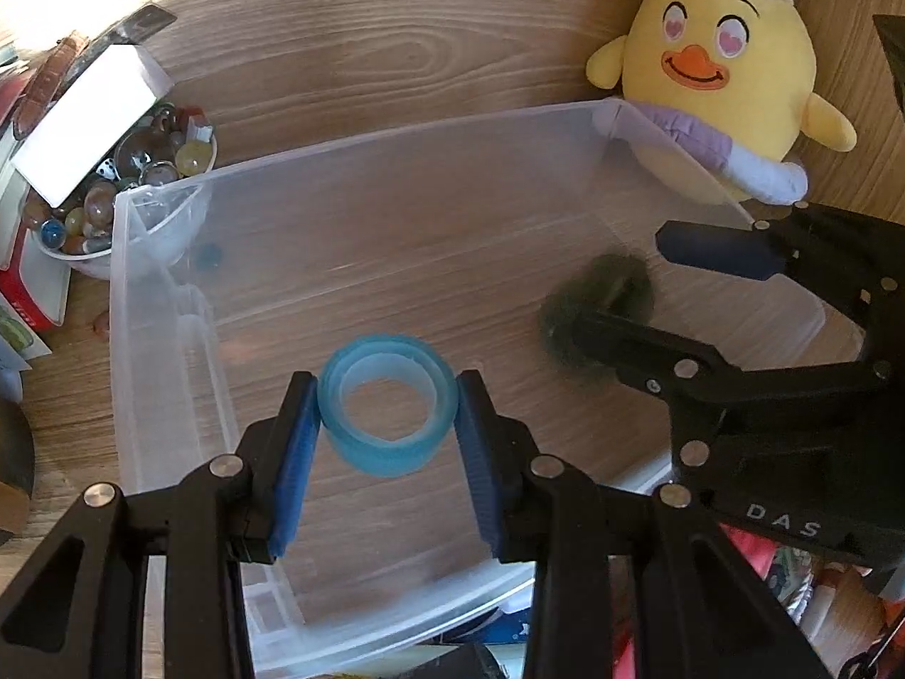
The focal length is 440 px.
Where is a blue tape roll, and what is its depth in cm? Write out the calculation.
Pixel: (402, 358)
Edges: (388, 335), (388, 476)
Size in pixels = 476 − 335 = 141 px
True size ≈ 4.0 cm
Depth = focal length × true size / size in pixels = 440 × 4.0 / 141 = 12.5 cm
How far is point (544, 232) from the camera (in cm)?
24.0
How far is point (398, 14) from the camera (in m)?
0.232
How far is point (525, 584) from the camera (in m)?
0.074
